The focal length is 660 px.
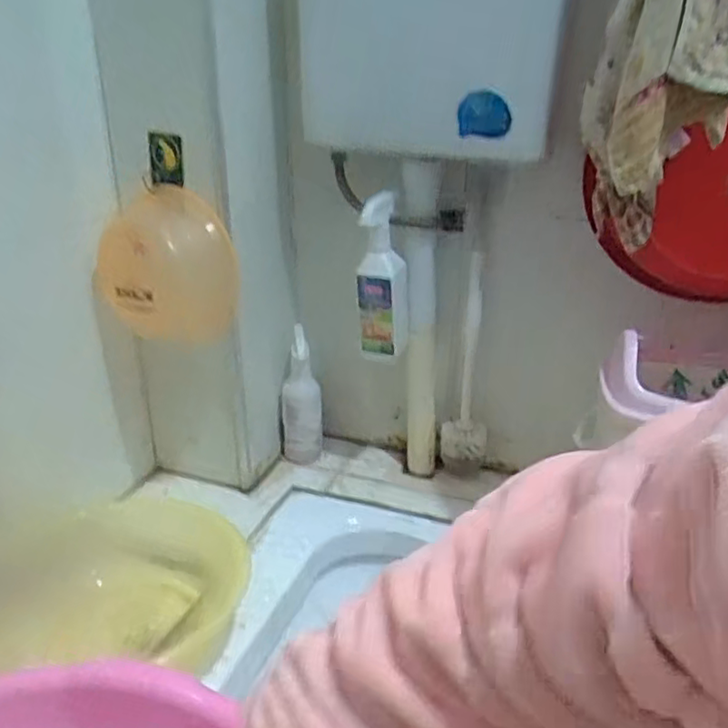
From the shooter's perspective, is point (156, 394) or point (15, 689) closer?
point (15, 689)

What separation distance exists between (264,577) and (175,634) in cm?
14.5

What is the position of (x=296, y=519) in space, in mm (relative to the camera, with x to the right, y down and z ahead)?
(-107, 246, 1041)

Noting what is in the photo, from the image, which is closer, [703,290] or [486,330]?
[703,290]

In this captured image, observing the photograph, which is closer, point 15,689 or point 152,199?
point 15,689

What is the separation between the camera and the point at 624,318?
102.5 cm

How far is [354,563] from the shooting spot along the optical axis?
1.025 m

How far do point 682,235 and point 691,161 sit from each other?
4.40 inches

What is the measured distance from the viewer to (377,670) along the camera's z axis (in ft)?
1.059

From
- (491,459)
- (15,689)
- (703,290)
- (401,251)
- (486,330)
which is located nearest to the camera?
(15,689)

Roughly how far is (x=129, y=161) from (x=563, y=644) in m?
0.833

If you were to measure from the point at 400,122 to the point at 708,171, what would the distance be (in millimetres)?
472

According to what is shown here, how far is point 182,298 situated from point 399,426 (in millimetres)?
464

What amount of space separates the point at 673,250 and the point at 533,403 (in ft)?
1.265

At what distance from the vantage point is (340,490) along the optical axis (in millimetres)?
1118

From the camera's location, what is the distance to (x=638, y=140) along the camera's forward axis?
2.052 feet

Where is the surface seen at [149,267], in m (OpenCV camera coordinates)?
(-0.279, -0.126, 0.857)

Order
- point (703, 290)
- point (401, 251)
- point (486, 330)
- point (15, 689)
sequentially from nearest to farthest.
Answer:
point (15, 689) < point (703, 290) < point (401, 251) < point (486, 330)

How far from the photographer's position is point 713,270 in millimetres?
806

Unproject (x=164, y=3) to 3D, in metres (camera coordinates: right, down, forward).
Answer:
(-0.256, -0.464, 0.847)

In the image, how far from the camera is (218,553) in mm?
893

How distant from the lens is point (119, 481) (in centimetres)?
107.6

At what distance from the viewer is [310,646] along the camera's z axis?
0.357 m
